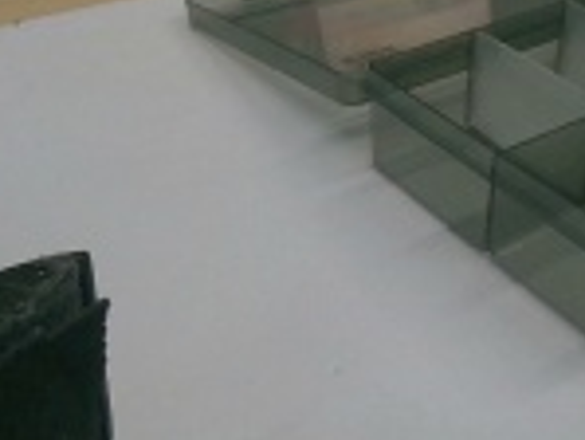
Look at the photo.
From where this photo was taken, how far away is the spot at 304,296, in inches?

10.2

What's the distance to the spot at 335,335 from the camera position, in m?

0.245

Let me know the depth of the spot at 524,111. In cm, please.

28.9

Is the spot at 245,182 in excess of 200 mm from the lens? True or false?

true

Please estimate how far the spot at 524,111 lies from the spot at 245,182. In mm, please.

101

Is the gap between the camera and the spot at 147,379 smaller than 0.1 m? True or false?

false

